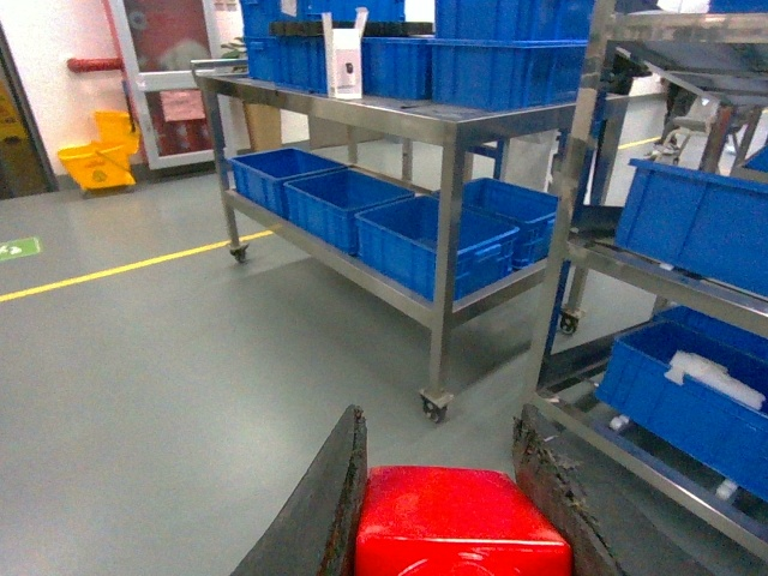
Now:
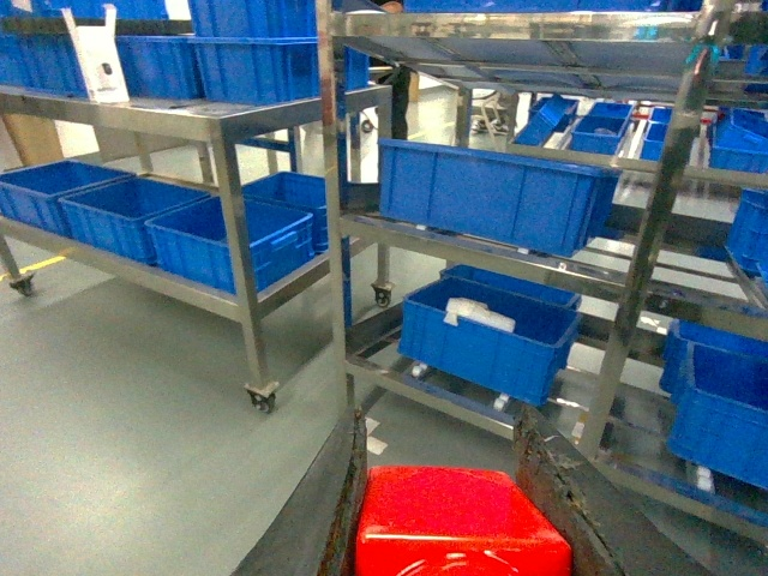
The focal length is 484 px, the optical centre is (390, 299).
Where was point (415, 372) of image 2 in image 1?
[615, 425]
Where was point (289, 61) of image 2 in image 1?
[531, 66]
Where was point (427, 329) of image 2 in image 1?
[639, 379]
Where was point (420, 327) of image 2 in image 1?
[630, 375]
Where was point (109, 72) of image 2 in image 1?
[350, 71]
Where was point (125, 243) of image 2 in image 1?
[332, 230]
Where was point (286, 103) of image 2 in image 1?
[521, 110]
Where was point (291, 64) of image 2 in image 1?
[531, 68]
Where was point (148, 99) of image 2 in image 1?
[378, 97]
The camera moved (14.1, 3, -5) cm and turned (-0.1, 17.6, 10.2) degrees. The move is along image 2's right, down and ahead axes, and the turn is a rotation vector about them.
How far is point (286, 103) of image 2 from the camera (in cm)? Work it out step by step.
Match in image 1: (521, 110)
Lens distortion: small
With the camera's turn undone = (521, 110) rotated by (0.1, -17.6, -10.2) degrees = (336, 107)
Disparity in x = 336 - 286 = 50 px
Pixels from centre = 336 - 390 = -54 px
Depth = (focal length · move right - pixels from centre · move ahead) / disparity = (484 · 14.1 - (-54) · (-5)) / 50 = (6824.4 - 270) / 50 = 6554.4 / 50 = 131.1 cm
